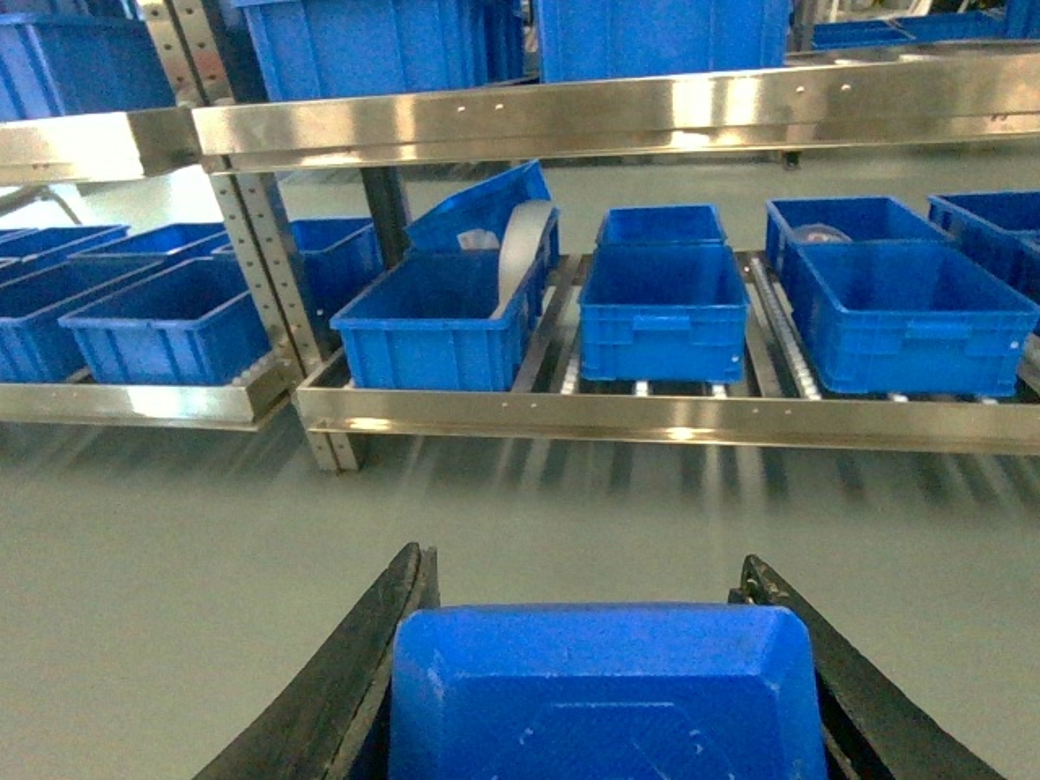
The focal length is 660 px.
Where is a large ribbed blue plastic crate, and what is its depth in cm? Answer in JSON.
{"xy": [186, 325], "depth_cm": 137.7}
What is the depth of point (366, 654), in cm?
7.9
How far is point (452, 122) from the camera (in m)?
0.972
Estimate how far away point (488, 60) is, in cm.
109.1
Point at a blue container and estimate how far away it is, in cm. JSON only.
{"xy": [569, 691], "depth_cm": 6.2}
